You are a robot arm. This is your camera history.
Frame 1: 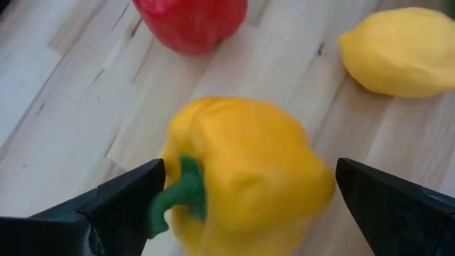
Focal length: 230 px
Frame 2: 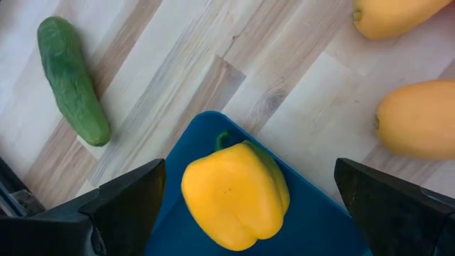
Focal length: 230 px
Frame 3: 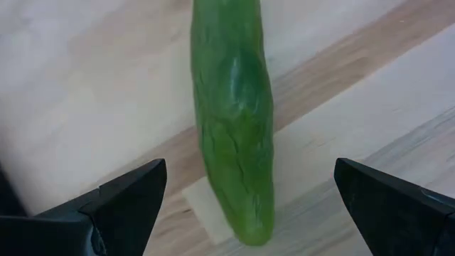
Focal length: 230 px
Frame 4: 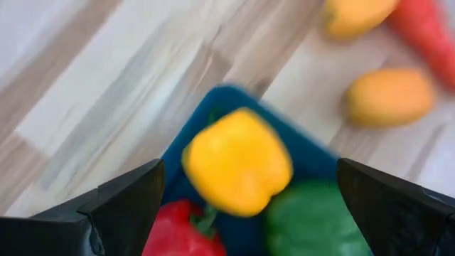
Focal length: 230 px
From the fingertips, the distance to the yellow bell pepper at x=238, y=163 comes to 6 cm.
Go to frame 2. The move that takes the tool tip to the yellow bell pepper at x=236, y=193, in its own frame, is 1 cm to the left, 4 cm down and 4 cm forward.
